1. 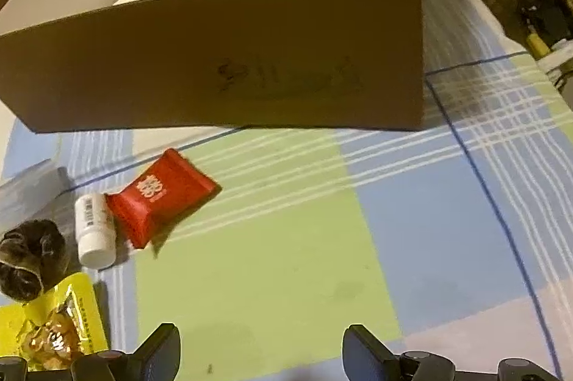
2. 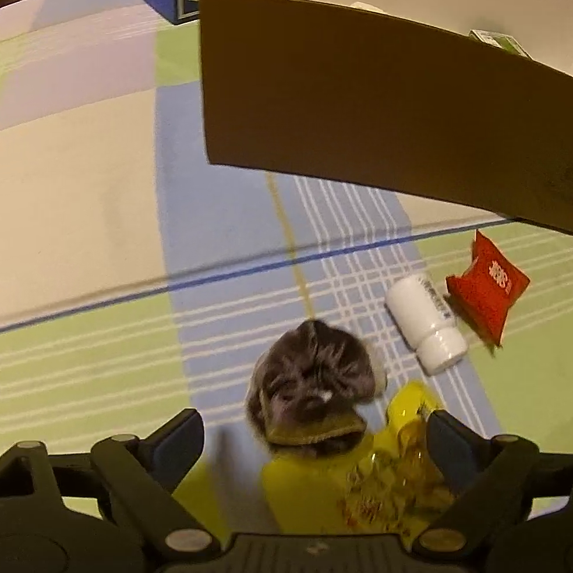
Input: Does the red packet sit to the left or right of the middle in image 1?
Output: left
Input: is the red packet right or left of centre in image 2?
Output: right
